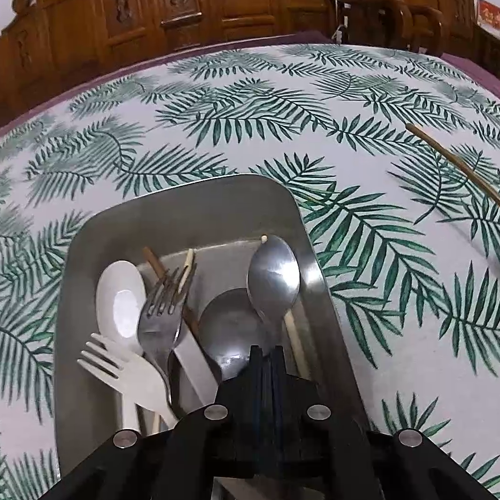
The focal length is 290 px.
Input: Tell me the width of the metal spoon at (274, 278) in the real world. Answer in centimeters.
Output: 2.7 cm
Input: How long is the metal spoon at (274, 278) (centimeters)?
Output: 5.0 cm
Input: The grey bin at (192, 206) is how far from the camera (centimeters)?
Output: 16.0 cm
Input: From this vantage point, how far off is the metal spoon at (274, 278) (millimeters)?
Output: 151 mm
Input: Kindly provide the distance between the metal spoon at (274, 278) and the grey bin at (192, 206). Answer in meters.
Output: 0.063 m
